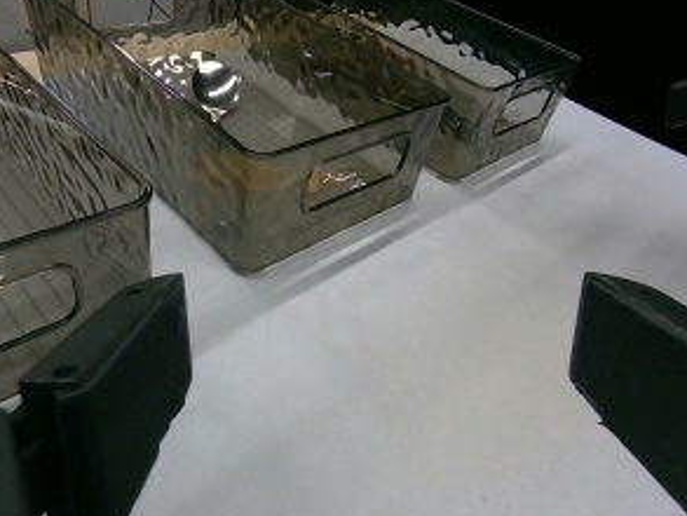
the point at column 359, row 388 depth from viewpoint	235 millimeters
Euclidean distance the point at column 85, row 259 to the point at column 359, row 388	129 millimeters
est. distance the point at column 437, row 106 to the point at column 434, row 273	99 millimeters
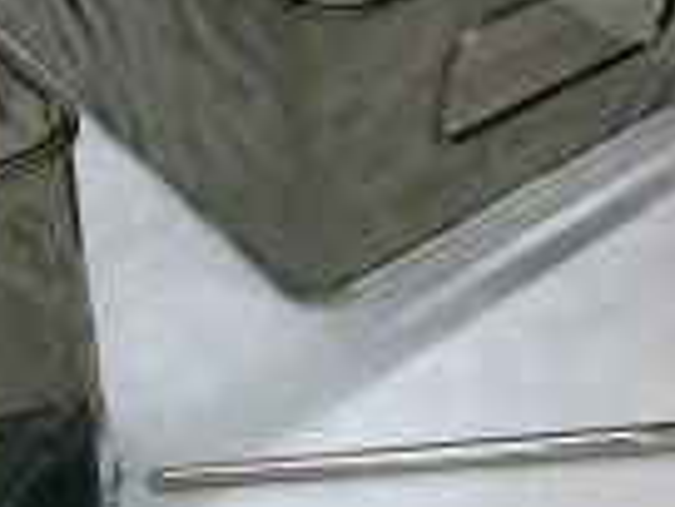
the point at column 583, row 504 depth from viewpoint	214 millimeters
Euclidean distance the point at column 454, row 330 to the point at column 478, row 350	8 millimeters
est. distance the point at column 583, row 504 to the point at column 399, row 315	63 millimeters
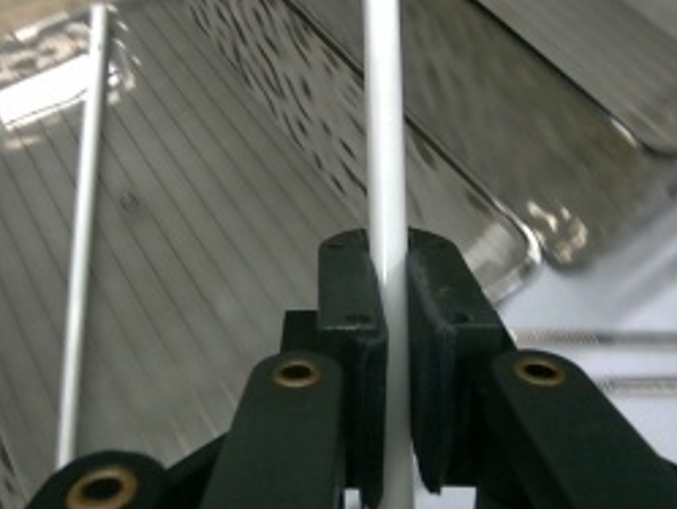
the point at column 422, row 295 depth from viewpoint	88 millimeters
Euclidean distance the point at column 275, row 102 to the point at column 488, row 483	206 millimeters
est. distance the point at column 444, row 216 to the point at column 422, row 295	96 millimeters
